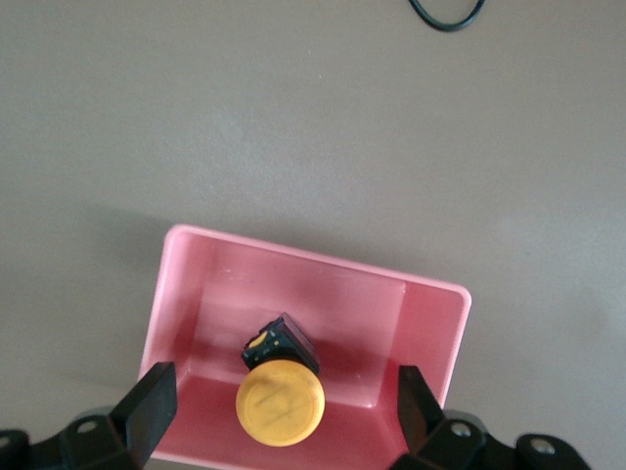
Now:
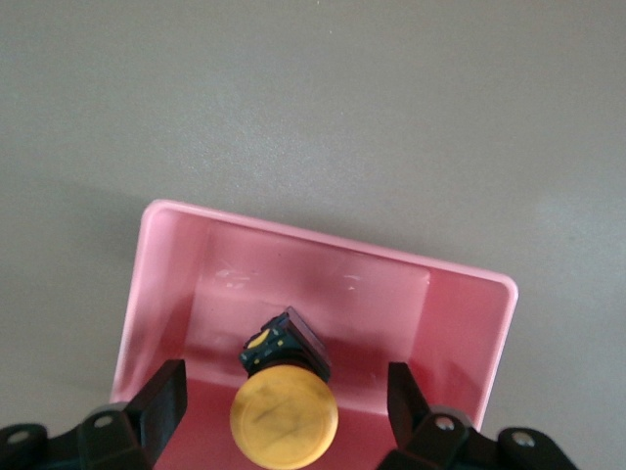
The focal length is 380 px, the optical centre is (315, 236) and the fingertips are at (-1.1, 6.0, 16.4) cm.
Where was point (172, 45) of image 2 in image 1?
[183, 86]
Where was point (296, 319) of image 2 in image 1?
[290, 323]
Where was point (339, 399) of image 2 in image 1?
[327, 392]
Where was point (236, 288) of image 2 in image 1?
[237, 295]
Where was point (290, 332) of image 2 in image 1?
[284, 334]
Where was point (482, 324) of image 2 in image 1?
[444, 326]
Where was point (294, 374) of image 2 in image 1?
[288, 367]
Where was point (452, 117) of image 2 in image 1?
[424, 150]
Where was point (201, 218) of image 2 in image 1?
[211, 239]
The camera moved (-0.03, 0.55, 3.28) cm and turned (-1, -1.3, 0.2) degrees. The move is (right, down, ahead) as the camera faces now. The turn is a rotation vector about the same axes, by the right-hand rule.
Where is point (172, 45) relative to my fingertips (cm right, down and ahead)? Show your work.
In image 1: (183, 86)
Lens distortion: small
With the camera's turn undone = (183, 86) rotated by (1, 1.3, -0.2) degrees = (191, 80)
Parallax in y = 80 - 45 = 35 px
Pixels from centre = 80 - 236 = -156 px
Depth = (focal length · move down - pixels from centre · move ahead) / parallax = (380 · 0.55 - (-156) · 3.28) / 35 = (209 - (-511.68)) / 35 = 720.68 / 35 = 20.6 cm
Right of the camera ≈ -7.8 cm
Down from the camera ≈ -10.5 cm
From the fingertips = (right, down, depth) - fingertips = (-7.8, -10.5, 20.6) - (-1.1, 6.0, 16.4) = (-6.7, -16.5, 4.2) cm
Between the fingers? no
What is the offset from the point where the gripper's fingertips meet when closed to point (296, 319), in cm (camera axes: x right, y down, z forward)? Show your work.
In image 1: (290, 323)
Lens distortion: small
With the camera's turn undone = (290, 323) rotated by (1, 1.3, -0.2) degrees = (299, 316)
Parallax in x = 299 - 296 = 3 px, too small to triangulate
Estimated depth ≈ 19.9 cm
Right of the camera = (x - centre x) · depth / focal length = (296 - 315) · 19.9 / 380 = -1.0 cm
Down from the camera = (y - centre y) · depth / focal length = (319 - 236) · 19.9 / 380 = 4.3 cm
From the fingertips = (right, down, depth) - fingertips = (-1.0, 4.3, 19.9) - (-1.1, 6.0, 16.4) = (0.1, -1.7, 3.5) cm
Between the fingers? no
